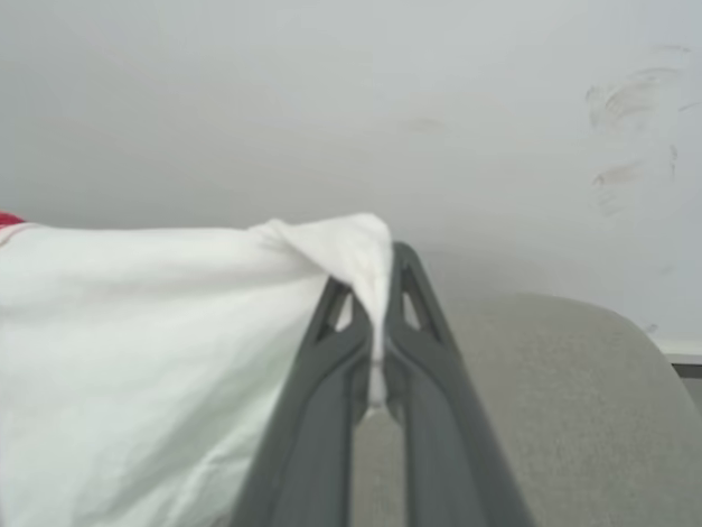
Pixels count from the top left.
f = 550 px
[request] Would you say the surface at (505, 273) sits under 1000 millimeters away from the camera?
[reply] Yes.
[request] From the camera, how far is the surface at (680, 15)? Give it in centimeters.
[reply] I'd say 44.9 centimeters.
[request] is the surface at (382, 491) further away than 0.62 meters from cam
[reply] No.
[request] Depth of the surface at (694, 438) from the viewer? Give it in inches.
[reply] It's about 15.4 inches away.
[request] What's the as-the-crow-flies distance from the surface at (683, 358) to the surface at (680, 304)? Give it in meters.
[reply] 0.111 meters
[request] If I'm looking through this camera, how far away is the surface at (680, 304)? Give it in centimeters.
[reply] It's about 71.4 centimeters away.
